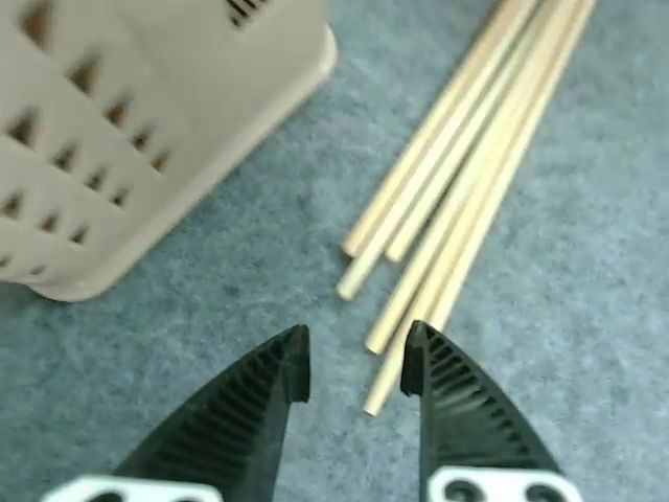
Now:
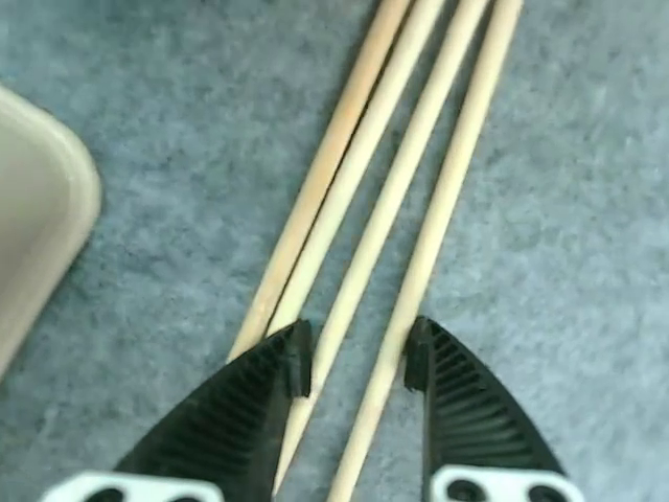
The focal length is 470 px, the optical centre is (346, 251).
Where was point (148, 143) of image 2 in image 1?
[371, 44]
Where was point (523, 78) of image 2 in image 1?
[594, 51]
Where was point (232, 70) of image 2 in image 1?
[427, 17]
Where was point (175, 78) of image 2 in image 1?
[394, 15]
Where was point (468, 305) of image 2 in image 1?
[558, 173]
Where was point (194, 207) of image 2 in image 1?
[389, 82]
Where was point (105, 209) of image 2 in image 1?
[335, 74]
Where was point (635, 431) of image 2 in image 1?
out of view
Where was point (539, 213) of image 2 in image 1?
[605, 125]
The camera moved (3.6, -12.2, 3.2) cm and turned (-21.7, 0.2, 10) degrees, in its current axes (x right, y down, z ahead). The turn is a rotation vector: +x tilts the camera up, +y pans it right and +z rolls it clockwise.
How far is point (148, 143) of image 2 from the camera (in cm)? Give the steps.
Same point in image 1: (371, 44)
Lens distortion: small
Without the rotation = (371, 44) rotated by (21.7, -0.2, -10) degrees = (310, -227)
Parallax in y = -227 - 143 = -370 px
Pixels from centre = -227 - 251 = -478 px
Depth = (focal length * move down - pixels from centre * move ahead) / parallax = (470 * (-12.2) - (-478) * 3.2) / (-370) = (-5734 - (-1529.6)) / (-370) = -4204.4 / (-370) = 11.4 cm
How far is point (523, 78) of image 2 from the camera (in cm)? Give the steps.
Same point in image 1: (594, 51)
Lens distortion: small
Without the rotation = (594, 51) rotated by (21.7, -0.2, -10) degrees = (602, -274)
Parallax in y = -274 - 78 = -352 px
Pixels from centre = -274 - 251 = -525 px
Depth = (focal length * move down - pixels from centre * move ahead) / parallax = (470 * (-12.2) - (-525) * 3.2) / (-352) = (-5734 - (-1680)) / (-352) = -4054 / (-352) = 11.5 cm
